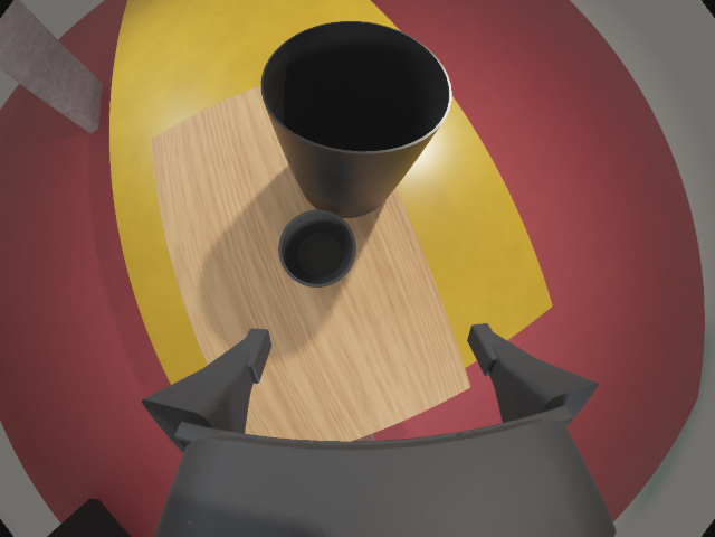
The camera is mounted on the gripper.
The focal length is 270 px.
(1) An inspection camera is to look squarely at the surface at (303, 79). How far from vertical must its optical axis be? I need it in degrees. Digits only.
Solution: 89
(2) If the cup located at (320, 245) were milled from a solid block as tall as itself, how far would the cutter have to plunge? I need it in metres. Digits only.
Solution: 0.056
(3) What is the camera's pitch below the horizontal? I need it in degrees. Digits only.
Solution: 84
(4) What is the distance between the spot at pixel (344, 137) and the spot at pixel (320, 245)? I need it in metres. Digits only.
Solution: 0.143
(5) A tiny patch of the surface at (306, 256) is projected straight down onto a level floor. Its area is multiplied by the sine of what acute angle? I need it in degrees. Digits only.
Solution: 90
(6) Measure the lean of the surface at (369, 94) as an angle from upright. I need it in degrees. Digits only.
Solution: 2
